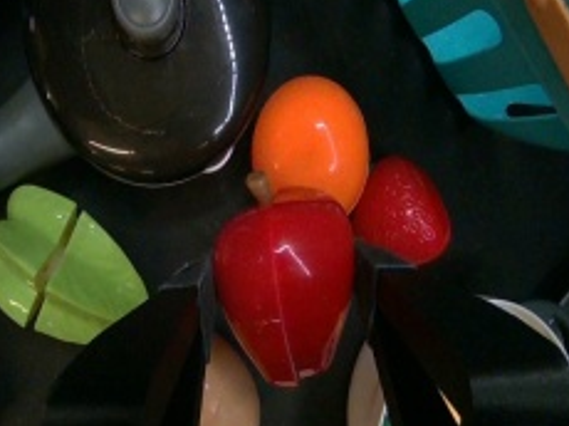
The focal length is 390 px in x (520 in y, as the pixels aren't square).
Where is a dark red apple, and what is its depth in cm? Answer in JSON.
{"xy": [283, 268], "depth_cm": 11.9}
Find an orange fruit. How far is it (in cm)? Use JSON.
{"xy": [310, 132], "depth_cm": 18.6}
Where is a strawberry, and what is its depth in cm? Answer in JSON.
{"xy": [399, 211], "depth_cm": 20.2}
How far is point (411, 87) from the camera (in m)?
0.245
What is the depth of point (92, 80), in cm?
17.7
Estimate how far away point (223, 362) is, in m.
0.199
